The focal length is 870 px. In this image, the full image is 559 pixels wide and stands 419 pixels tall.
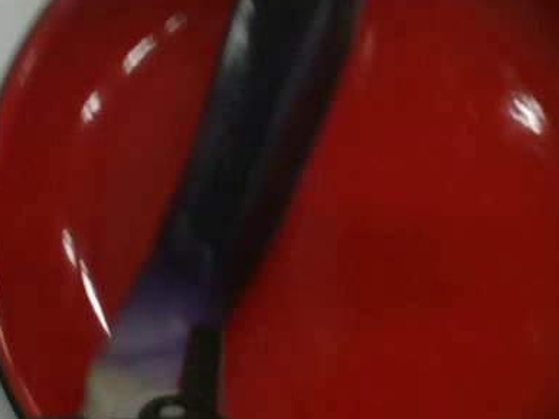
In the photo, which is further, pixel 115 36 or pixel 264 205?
pixel 115 36

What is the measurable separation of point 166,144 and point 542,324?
149 millimetres

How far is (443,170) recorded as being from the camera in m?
0.307

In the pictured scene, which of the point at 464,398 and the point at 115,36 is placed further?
the point at 115,36

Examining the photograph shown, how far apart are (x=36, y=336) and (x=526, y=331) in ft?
0.554

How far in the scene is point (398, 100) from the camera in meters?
0.315

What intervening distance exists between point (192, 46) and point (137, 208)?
6.6 cm

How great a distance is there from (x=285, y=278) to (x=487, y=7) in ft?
0.389

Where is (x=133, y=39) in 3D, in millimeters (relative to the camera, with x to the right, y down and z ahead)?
(-56, -66, 334)

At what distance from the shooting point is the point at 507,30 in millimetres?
303

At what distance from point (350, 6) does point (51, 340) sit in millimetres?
159

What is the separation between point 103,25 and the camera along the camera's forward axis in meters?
0.326

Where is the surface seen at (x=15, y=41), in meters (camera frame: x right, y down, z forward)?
(-0.108, -0.069, 0.356)

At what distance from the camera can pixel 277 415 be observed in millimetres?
303

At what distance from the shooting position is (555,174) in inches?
11.76

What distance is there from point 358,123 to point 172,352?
0.348 feet

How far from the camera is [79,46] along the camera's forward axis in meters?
0.324

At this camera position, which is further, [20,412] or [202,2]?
[202,2]

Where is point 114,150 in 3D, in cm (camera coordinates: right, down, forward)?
(-6.3, -2.3, 33.3)

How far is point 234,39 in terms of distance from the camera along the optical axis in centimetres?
29.5

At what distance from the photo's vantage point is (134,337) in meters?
0.288
